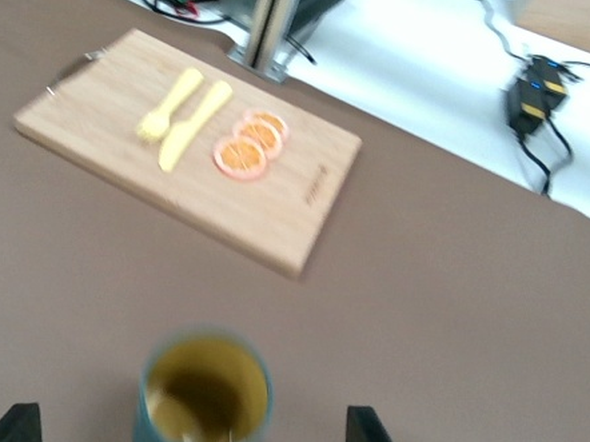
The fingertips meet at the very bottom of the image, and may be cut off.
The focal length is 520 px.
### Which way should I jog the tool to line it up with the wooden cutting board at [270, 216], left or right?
right

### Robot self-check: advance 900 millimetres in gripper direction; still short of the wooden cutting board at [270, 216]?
nope

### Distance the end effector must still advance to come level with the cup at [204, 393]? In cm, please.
21.0 centimetres

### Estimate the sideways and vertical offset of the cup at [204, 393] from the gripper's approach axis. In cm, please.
0.5 centimetres to the left, 6.9 centimetres down

